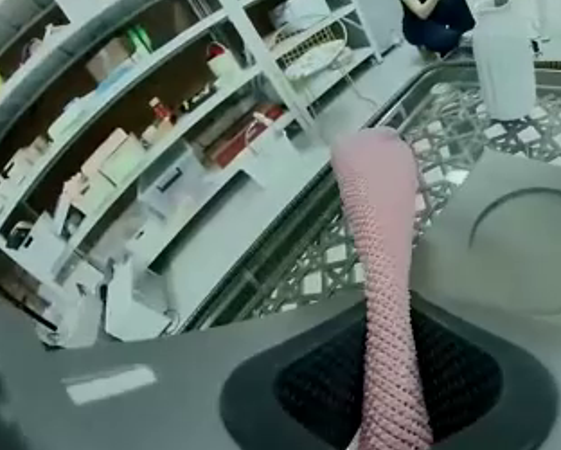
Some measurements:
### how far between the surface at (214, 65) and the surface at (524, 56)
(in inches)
About 77.0 inches.

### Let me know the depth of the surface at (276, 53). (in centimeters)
Somewhere near 180.1 centimeters.

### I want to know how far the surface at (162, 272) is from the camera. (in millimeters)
Close to 2079 millimeters.

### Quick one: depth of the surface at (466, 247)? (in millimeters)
I'd estimate 140 millimeters.

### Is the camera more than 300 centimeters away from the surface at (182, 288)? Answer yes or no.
no

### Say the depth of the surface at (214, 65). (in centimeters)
Roughly 173.7 centimeters from the viewpoint.

